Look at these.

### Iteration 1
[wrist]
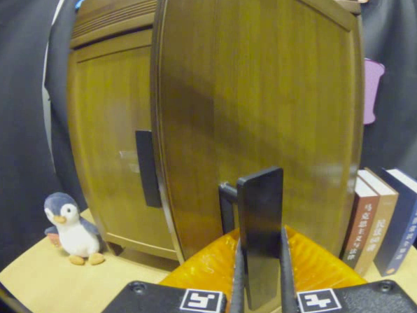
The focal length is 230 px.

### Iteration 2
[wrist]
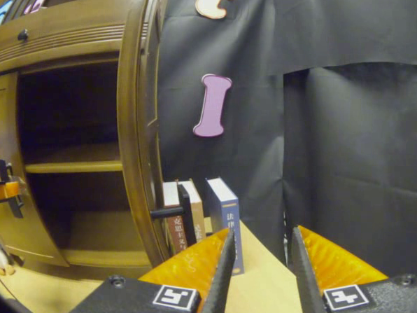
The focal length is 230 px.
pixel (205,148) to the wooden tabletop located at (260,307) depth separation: 0.678 metres
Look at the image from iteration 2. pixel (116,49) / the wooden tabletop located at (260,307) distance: 0.722 metres
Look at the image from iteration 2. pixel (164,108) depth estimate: 1.020 metres
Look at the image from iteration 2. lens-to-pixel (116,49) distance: 0.344 metres
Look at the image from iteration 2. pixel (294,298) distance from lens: 0.455 metres
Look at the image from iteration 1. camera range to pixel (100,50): 0.357 metres
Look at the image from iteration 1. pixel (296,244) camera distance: 0.118 metres
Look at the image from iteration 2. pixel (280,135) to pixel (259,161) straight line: 0.205 metres
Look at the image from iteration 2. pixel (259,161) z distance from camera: 1.205 metres
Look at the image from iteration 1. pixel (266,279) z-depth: 0.130 metres
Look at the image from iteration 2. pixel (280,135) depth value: 1.188 metres
